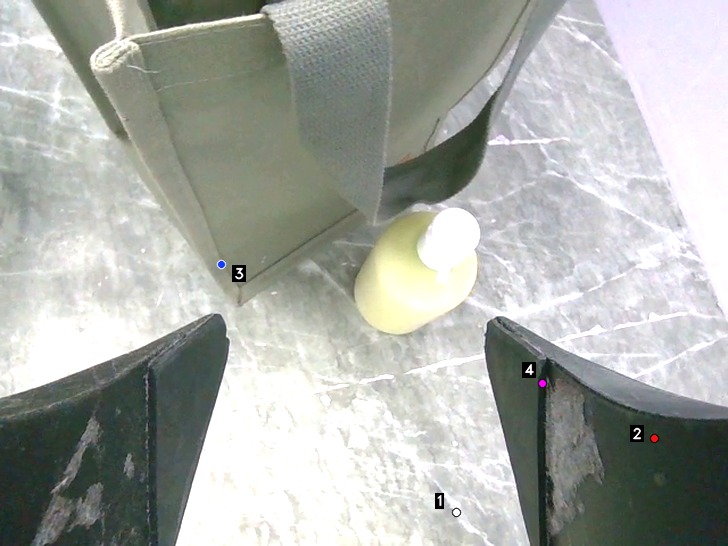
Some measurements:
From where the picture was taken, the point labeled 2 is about 2.5 inches away.
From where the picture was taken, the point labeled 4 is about 4.1 inches away.
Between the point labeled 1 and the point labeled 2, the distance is 14.5 inches.
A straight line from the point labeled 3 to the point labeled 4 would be 11.6 inches long.
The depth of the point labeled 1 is 15.0 inches.
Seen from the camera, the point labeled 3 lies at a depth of 13.8 inches.
